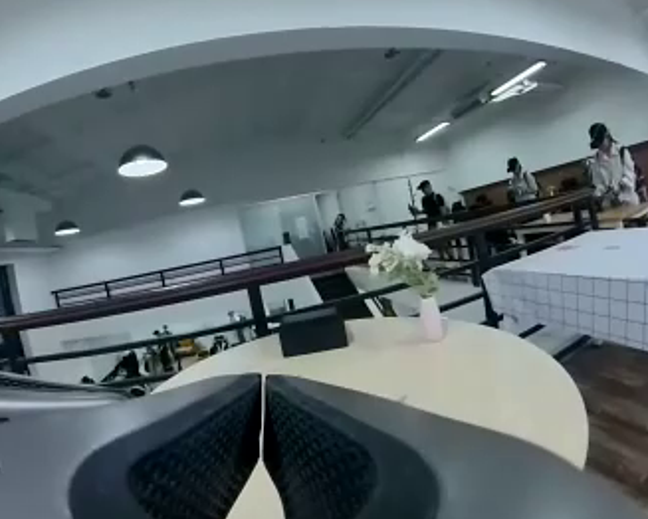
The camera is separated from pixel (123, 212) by 14.1 ft.
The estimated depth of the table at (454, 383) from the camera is 1.9 ft.
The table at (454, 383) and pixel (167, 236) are 16.9 ft apart.
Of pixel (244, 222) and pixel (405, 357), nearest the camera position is pixel (405, 357).
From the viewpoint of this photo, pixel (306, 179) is 16.6 ft away.
